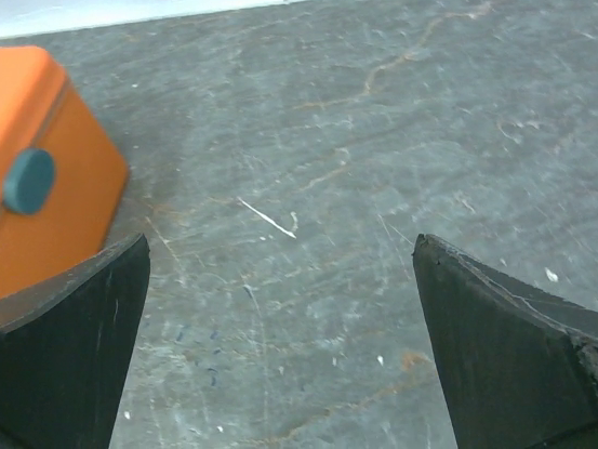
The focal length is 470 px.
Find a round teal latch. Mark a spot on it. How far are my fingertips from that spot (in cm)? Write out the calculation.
Where the fingertips would meet: at (280, 243), depth ≈ 15.0 cm
Round teal latch: at (30, 175), depth ≈ 31.9 cm
Forward = object depth − fingertip depth = 31.9 − 15.0 = 16.9 cm
Right of the fingertips ≈ -17.3 cm
Down from the fingertips ≈ -2.7 cm
Total distance = √(forward² + right² + down²) = √(16.9² + (-17.3)² + (-2.7)²) = 24.3 cm
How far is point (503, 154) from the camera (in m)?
0.414
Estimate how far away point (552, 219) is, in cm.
37.3
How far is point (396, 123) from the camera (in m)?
0.452
